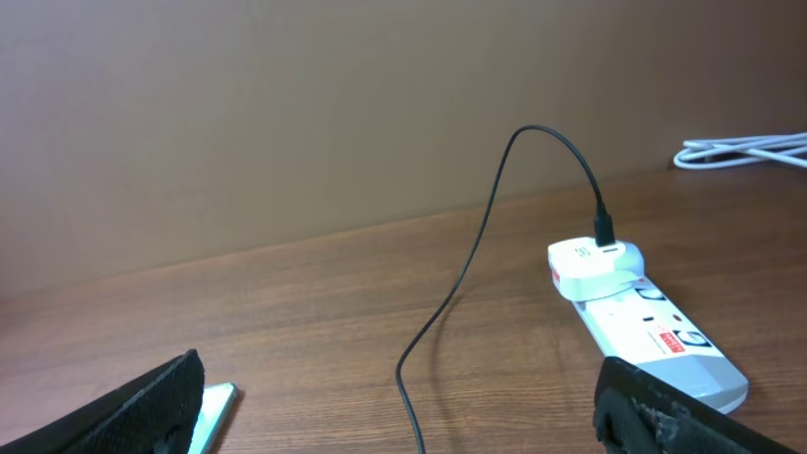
Find the depth of the phone near [220, 396]. 36.8 centimetres
How far must I translate sideways so my jaws align with the phone near [220, 396]? Left: 16.4 centimetres
Hand frame: the phone near [220, 396]'s up/down offset from the tool axis? Down: 22.2 centimetres
